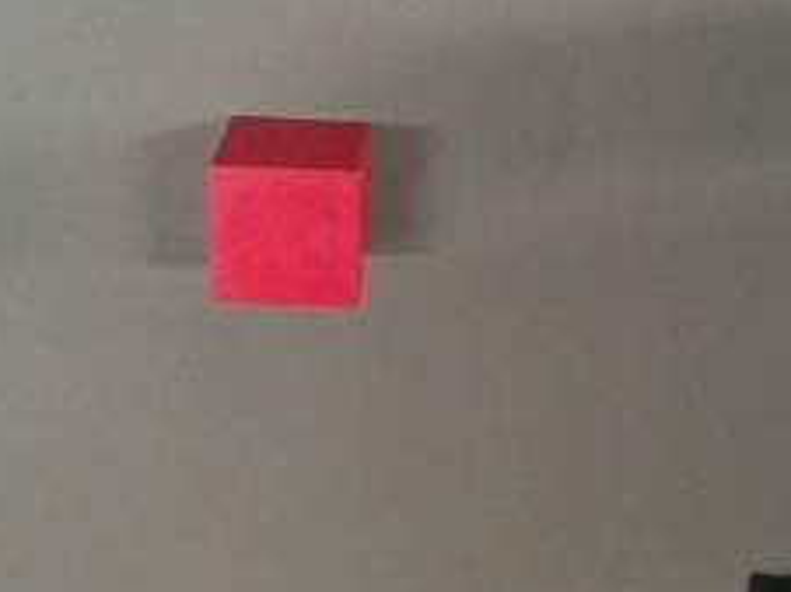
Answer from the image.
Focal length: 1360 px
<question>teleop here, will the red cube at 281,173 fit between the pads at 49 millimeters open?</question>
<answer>Yep.</answer>
